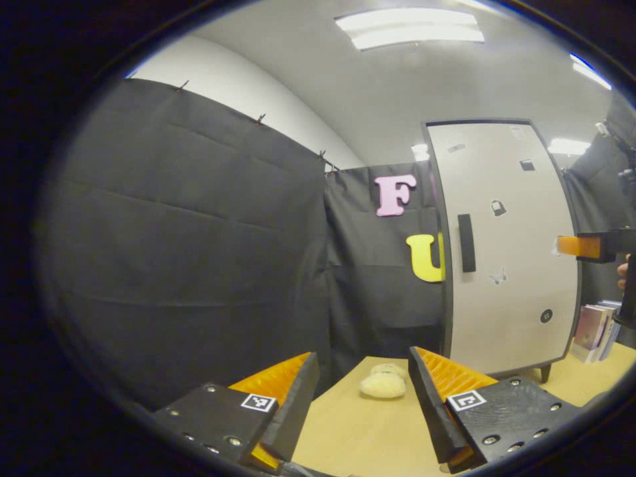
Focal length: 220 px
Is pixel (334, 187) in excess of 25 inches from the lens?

Yes

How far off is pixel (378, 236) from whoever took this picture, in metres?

1.355 metres

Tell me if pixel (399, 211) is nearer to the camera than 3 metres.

Yes

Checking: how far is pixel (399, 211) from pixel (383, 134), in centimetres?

212.1 centimetres

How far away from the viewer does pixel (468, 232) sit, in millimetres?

395 millimetres

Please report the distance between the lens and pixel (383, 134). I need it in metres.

2.754 metres

